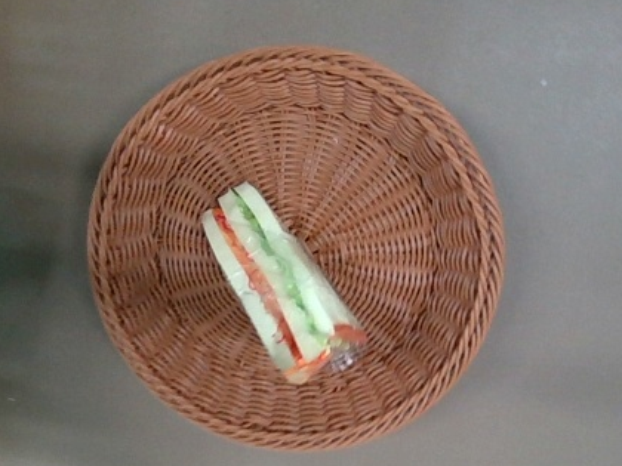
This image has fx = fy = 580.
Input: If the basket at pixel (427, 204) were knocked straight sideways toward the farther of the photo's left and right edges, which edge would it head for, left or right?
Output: left
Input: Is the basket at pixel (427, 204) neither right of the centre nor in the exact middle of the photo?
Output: no
